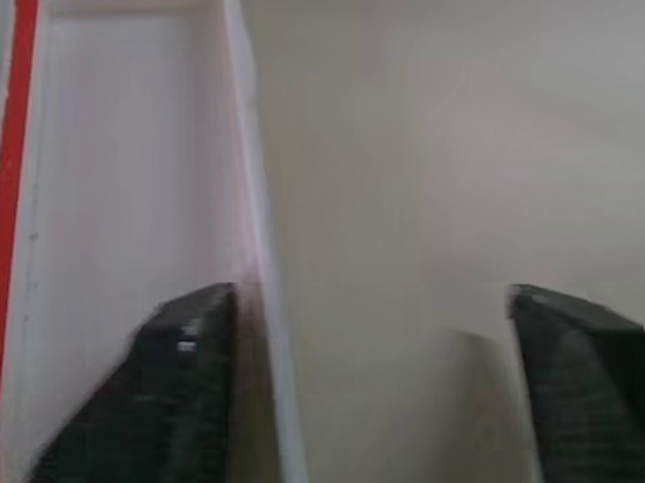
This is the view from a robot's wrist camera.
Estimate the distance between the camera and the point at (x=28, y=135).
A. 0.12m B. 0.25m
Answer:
A
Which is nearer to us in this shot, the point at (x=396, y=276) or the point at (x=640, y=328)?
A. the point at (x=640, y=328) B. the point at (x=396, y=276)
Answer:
A
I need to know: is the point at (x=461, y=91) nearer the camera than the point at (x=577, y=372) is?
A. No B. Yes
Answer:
A
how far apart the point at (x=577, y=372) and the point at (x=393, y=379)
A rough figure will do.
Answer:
0.03m
